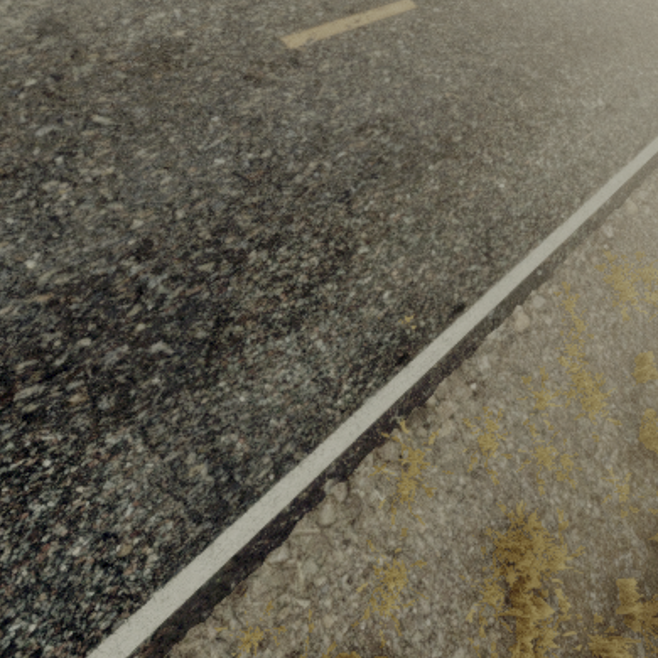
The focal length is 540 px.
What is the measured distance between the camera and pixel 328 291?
16.3 ft

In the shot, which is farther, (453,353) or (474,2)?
(474,2)

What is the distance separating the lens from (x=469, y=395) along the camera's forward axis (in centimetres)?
532

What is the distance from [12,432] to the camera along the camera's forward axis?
3.93 meters

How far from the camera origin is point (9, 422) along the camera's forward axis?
3941 mm

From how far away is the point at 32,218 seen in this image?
4.34 metres

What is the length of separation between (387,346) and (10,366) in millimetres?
2897

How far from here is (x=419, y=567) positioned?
4695mm

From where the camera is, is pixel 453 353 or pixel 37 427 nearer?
pixel 37 427

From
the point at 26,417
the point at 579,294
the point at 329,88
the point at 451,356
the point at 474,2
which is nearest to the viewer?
the point at 26,417

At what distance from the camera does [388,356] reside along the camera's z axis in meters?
5.01

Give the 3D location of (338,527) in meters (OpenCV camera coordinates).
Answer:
(0.10, 1.53, 4.59)

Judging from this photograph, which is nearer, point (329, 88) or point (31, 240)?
point (31, 240)

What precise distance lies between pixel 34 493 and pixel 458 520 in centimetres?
324

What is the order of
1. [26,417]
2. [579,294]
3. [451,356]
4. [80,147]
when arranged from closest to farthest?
[26,417] < [80,147] < [451,356] < [579,294]

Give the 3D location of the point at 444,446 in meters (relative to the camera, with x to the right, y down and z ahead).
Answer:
(1.08, 1.04, 5.09)

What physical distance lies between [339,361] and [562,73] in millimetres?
5785

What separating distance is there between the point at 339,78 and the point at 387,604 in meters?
5.11

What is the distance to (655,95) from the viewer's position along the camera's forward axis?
7.95 m

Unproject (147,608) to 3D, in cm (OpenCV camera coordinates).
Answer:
(-114, 175, 394)

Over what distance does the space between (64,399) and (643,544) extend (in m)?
5.35

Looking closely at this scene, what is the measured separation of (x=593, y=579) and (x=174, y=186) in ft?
17.0

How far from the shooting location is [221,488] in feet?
14.0
